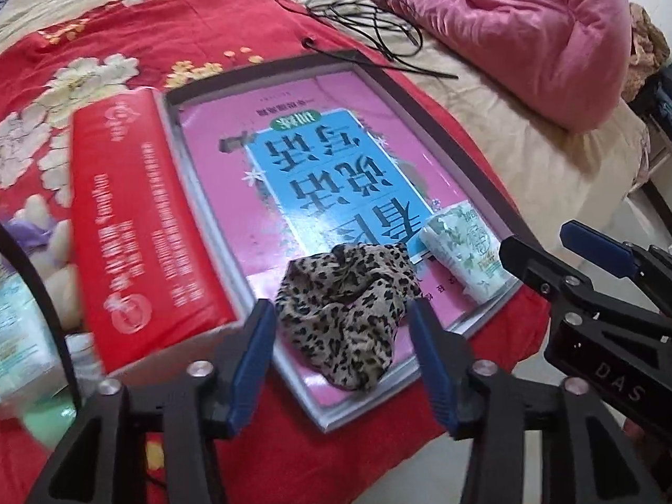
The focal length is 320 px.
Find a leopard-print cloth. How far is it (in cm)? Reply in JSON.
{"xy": [341, 302], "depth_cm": 20.2}
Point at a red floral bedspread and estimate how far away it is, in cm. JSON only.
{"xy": [311, 477], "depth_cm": 15.3}
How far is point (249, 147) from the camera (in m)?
0.27
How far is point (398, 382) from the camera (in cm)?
17.7
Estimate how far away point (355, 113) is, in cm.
32.1
